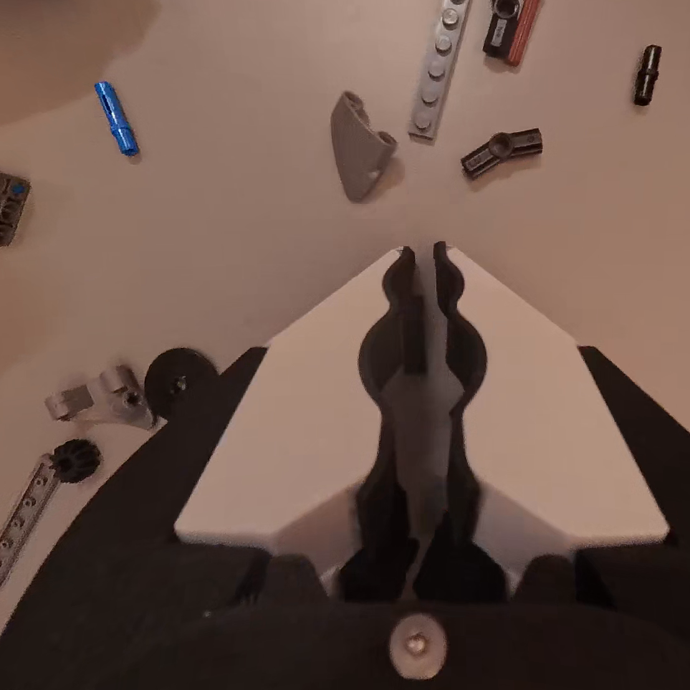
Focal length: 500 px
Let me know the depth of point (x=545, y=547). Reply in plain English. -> From the lens, point (x=545, y=547) is about 6.4 cm away.
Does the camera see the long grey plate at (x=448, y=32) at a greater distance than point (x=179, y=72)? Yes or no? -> no
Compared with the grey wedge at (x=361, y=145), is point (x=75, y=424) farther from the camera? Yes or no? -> yes
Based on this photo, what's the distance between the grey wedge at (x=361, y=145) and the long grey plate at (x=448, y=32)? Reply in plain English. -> A straight line from the grey wedge at (x=361, y=145) to the long grey plate at (x=448, y=32) would be 4.4 cm long.
